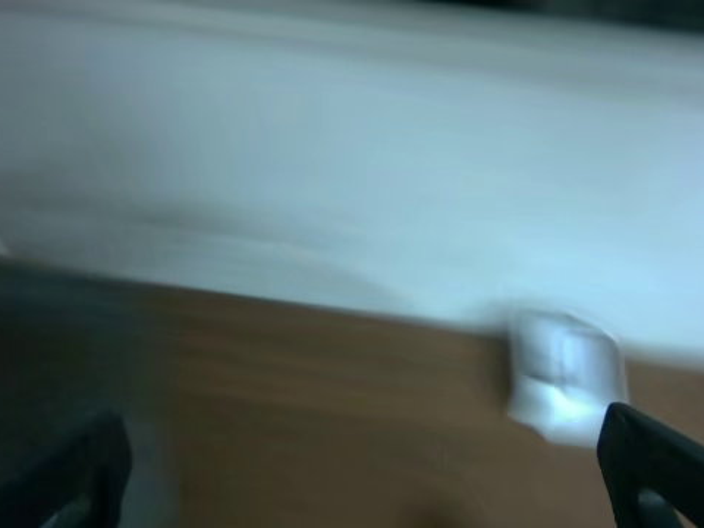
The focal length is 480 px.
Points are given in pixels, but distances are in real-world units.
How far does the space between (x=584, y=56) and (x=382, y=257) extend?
0.31m

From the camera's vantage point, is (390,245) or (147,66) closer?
(147,66)

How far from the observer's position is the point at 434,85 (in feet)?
1.40

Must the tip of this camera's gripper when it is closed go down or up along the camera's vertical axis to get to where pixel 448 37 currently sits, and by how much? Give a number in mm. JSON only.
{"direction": "up", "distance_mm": 225}

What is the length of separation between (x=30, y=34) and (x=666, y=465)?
56.9cm

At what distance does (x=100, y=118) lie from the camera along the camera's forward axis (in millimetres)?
506

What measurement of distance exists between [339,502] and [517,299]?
0.33m

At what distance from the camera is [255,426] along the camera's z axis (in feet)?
1.82

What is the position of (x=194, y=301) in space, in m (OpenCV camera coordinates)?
(-0.219, 0.052, 0.670)

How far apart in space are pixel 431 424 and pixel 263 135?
1.248 ft

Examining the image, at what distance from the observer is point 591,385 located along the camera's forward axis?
536 millimetres

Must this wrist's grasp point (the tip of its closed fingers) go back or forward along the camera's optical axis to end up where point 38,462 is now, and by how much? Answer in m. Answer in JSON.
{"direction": "back", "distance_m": 0.023}

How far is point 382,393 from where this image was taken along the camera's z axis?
589 millimetres

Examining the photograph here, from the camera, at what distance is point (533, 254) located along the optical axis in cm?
55.5

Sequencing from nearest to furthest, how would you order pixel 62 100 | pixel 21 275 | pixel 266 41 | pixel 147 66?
pixel 266 41, pixel 147 66, pixel 62 100, pixel 21 275

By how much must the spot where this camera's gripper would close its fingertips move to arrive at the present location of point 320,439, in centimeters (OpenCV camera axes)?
(-3.8, 16.7, 45.2)

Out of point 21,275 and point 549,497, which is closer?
point 549,497

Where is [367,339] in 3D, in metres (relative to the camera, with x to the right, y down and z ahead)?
(0.021, 0.102, 0.642)

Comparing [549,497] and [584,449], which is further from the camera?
[584,449]

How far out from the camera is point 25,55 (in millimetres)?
466

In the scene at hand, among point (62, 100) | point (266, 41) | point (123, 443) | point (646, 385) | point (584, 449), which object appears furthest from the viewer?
point (646, 385)

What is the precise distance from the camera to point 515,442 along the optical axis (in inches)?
21.81

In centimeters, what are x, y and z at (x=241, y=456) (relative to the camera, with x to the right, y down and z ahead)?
(-12.2, 21.3, 52.9)

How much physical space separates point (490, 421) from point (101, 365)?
482mm

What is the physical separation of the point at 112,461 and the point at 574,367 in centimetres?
55.2

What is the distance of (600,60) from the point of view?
38.9 cm

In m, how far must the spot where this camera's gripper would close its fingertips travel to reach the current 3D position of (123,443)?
0.05
